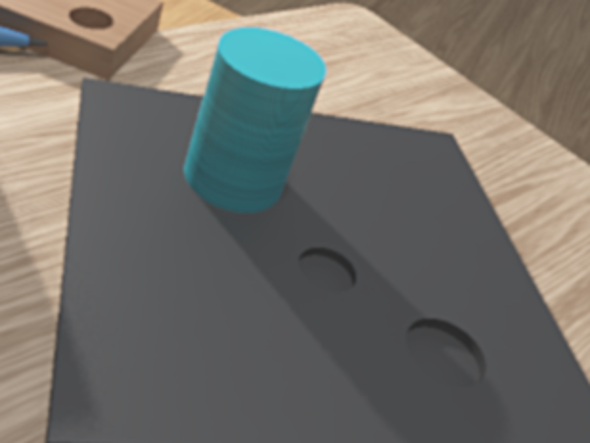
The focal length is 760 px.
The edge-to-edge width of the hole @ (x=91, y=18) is 23 mm.
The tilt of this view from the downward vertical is 51°.
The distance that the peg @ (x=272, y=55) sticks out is 62 mm.
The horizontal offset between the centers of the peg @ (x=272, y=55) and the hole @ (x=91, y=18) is 123 mm.
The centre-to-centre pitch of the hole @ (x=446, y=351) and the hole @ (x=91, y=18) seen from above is 233 mm.
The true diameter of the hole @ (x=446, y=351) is 31 mm.
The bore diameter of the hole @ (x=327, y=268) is 24 mm.
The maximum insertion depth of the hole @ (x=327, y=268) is 5 mm.
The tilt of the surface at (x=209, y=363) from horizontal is 0°.
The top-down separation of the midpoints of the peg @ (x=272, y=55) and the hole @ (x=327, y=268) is 59 mm.
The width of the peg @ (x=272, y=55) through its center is 43 mm.
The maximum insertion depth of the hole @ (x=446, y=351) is 6 mm.
